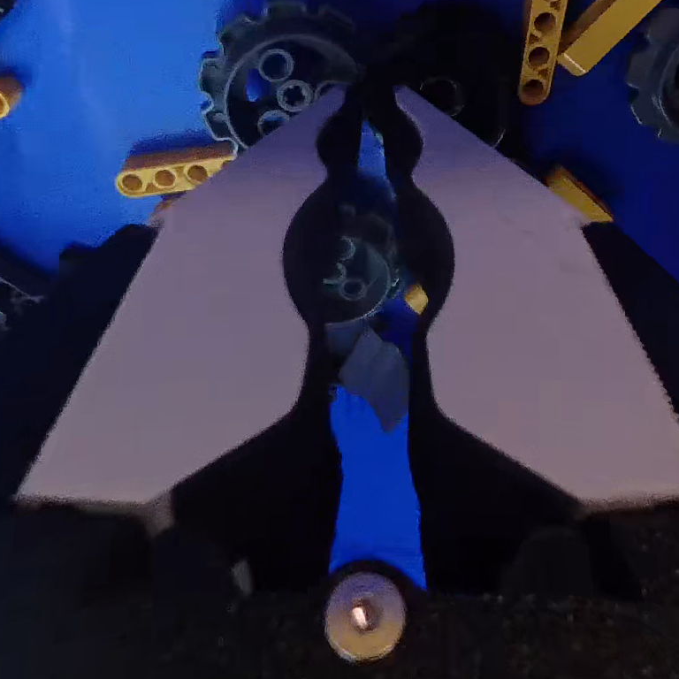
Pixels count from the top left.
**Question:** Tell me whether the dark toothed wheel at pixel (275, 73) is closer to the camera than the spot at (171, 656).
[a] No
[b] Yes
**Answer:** a

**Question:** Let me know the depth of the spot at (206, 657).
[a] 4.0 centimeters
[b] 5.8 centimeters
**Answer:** b

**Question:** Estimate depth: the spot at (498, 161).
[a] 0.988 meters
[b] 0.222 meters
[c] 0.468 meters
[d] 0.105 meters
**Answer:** d

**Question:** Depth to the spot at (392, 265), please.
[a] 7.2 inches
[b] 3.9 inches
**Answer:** a

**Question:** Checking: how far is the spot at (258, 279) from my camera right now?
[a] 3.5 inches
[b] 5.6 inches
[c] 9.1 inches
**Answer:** a

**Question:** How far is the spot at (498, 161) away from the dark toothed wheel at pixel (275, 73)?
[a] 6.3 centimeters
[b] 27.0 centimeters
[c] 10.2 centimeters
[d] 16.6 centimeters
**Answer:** a

